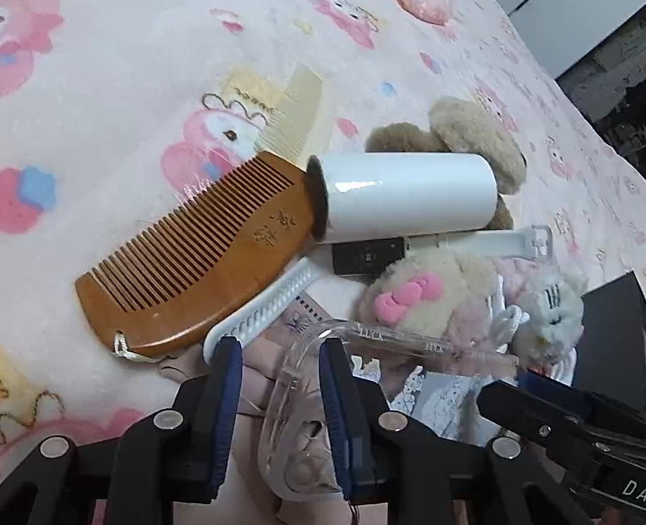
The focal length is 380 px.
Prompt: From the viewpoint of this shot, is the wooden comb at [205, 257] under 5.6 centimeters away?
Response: nope

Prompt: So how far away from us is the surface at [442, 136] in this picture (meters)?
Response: 0.199 meters

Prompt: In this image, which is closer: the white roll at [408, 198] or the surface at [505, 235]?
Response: the white roll at [408, 198]

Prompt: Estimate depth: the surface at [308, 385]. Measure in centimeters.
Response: 12.7 centimeters

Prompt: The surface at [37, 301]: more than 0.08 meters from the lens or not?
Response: yep

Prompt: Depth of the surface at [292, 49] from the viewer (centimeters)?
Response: 22.2 centimeters

